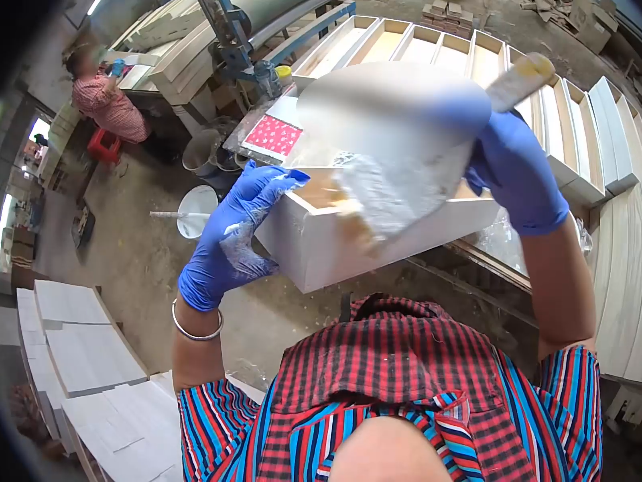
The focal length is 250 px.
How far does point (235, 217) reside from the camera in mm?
208

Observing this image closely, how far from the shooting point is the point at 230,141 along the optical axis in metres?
0.85

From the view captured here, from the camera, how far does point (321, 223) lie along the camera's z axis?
0.608 ft

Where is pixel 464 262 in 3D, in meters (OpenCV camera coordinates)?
(0.670, 0.097, 1.020)

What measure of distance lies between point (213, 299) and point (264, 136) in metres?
0.73

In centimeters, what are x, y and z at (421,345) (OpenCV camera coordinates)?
(10.4, 10.9, 22.6)

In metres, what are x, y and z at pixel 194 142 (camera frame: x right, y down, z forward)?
(-0.825, -0.631, 1.347)

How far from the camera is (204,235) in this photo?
221 mm

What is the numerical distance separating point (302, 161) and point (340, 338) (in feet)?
2.01

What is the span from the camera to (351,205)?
19.6 cm

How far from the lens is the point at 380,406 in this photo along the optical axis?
0.576ft

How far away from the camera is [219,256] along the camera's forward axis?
213mm

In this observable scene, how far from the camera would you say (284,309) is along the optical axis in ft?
4.27

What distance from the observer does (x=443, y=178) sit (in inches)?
6.24

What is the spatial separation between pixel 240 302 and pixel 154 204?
124.4 centimetres
